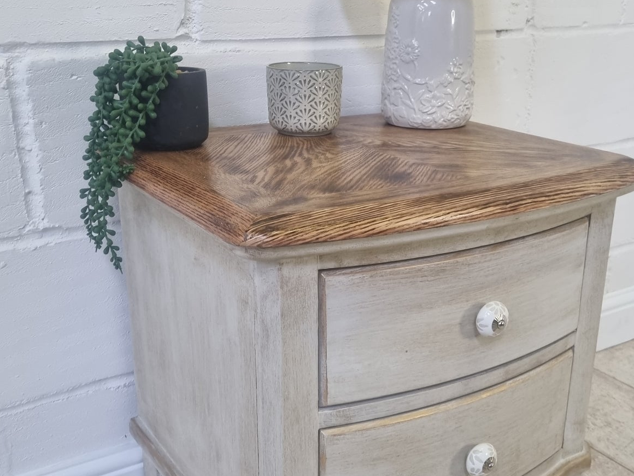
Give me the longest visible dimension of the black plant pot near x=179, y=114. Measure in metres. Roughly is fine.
0.1 metres, roughly.
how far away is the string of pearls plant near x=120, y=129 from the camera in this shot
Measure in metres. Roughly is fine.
Looks like 1.3 metres.
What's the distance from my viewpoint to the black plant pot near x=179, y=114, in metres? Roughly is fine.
It's 1.3 metres away.
